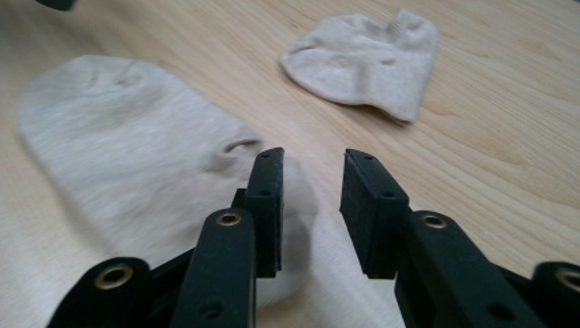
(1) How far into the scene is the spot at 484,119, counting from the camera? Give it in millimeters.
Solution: 201 millimeters
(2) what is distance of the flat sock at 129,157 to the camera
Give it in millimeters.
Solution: 143 millimeters
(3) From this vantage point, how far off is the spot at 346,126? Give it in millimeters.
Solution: 178 millimeters
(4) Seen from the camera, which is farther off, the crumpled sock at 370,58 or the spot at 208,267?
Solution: The crumpled sock at 370,58
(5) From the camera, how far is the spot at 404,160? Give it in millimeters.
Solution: 169 millimeters
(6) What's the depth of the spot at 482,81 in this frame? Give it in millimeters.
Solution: 228 millimeters
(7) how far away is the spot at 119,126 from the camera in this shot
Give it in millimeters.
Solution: 154 millimeters
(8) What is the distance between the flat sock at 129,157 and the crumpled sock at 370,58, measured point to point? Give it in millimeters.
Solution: 151 millimeters
